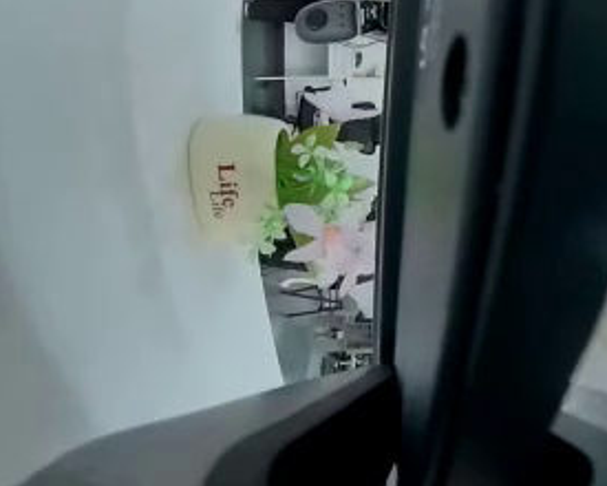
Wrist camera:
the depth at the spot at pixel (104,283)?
204 mm.
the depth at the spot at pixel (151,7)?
207 mm.
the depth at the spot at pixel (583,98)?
38 mm.
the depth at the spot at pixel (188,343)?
305 mm.
